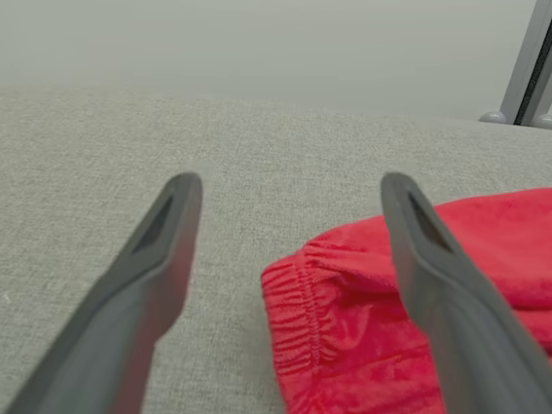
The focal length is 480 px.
Q1. Depth estimate for the elastic waistband near (293, 314), please.
A1. Somewhere near 19.9cm.

Q2. How far are the elastic waistband near (293, 314) and pixel (161, 303) from each other?
A2. Looks like 12.3cm.

Q3. How far apart are pixel (250, 194) and pixel (48, 4) in real space, point to point?
A3. 59.1cm or so.

Q4. Measure pixel (417, 5) to pixel (123, 191), straight line.
A4. My estimate is 50.9cm.

Q5. I'd like to know which is nearer the camera: pixel (125, 201) or pixel (417, 5).
A5. That would be pixel (125, 201).

Q6. Pixel (53, 189) or pixel (48, 4): which one is nearer the camera?
A6. Closer: pixel (53, 189)

Q7. What's the z-distance of pixel (250, 194) from the camera?
A7. 28.9cm.

